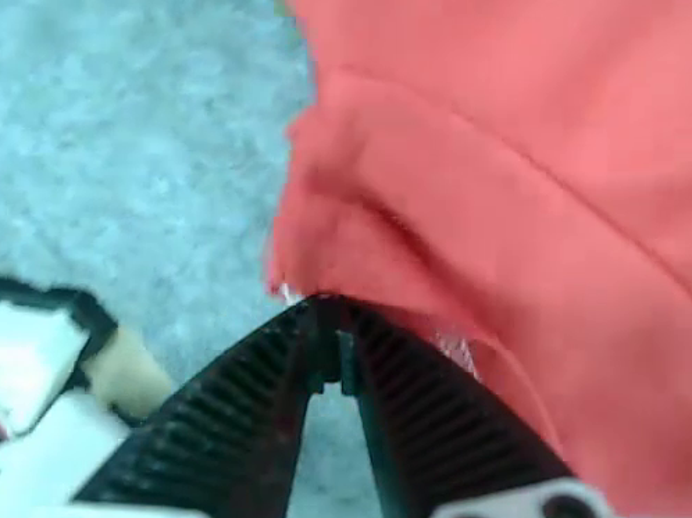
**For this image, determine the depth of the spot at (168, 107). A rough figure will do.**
about 12 centimeters

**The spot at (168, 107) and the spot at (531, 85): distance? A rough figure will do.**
about 7 centimeters

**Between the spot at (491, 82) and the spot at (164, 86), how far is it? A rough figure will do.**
about 6 centimeters

